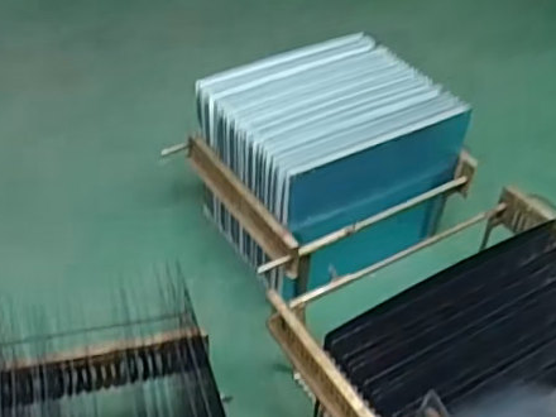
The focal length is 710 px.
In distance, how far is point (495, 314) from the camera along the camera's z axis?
44.55 inches

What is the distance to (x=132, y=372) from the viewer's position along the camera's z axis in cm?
79.6

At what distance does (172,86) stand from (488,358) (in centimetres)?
124.0

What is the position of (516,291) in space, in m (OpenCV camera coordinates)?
(0.385, 0.134, 1.171)

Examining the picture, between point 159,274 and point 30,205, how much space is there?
35.7cm

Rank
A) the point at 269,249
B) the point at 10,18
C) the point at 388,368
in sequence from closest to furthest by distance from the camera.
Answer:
1. the point at 388,368
2. the point at 269,249
3. the point at 10,18

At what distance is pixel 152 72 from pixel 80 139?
46.1 centimetres

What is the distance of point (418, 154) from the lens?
1.366 meters

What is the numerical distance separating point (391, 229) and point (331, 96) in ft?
0.972

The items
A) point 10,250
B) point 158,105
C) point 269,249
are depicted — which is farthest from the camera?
point 158,105

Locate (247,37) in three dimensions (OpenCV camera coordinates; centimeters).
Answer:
(-9.6, -52.7, 219.4)

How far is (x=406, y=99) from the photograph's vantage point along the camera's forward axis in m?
1.341

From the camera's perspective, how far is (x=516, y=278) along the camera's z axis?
1.189 m

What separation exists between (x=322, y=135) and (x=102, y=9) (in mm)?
1145

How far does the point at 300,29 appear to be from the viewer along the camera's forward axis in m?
2.254

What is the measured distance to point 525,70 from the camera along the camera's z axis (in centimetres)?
208.1

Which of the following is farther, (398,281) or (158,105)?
(158,105)

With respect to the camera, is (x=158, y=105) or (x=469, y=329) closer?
(x=469, y=329)

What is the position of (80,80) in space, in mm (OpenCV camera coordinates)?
(-553, -359, 1978)

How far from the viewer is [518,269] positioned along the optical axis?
120.1 centimetres

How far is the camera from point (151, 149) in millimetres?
1673

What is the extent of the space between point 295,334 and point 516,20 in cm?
150.9
